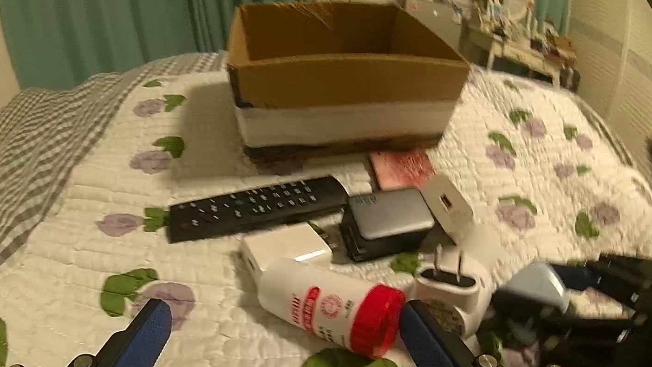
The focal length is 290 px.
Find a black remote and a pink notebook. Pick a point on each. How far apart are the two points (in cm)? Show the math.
Black remote: at (299, 200), depth ≈ 23.3 cm
Pink notebook: at (402, 169), depth ≈ 26.7 cm
Difference across the image ≈ 11.3 cm
Depth difference = 26.7 - 23.3 = 3.4 cm
Straight-line distance = sqrt(difference across the image^2 + depth difference^2) = sqrt(11.3^2 + 3.4^2) = 11.8 cm
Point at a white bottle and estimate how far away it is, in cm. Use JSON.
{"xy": [354, 313], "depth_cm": 12.1}
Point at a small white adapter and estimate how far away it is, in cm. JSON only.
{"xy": [296, 242], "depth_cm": 19.9}
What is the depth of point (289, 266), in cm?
15.7
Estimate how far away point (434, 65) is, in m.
0.192
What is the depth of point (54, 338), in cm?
13.0
